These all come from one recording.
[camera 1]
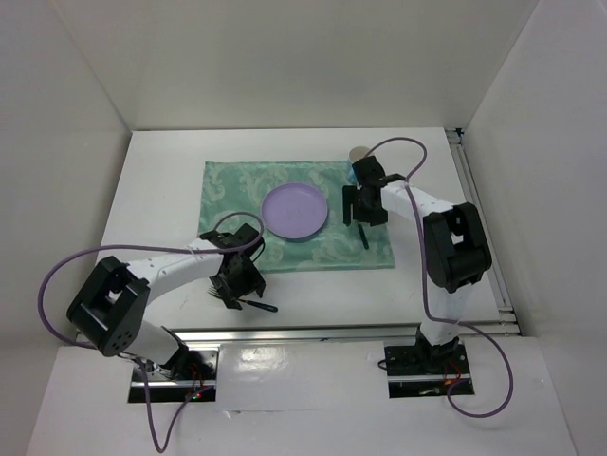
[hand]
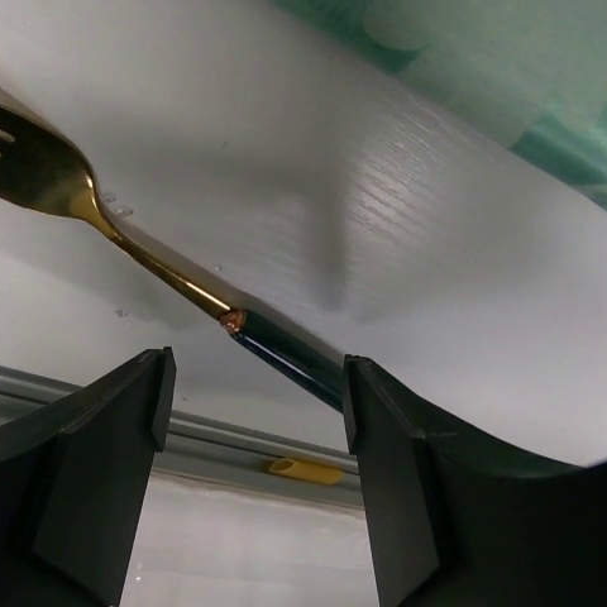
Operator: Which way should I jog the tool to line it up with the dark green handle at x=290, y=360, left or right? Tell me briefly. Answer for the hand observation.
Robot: The dark green handle at x=290, y=360 is positioned to the gripper's right.
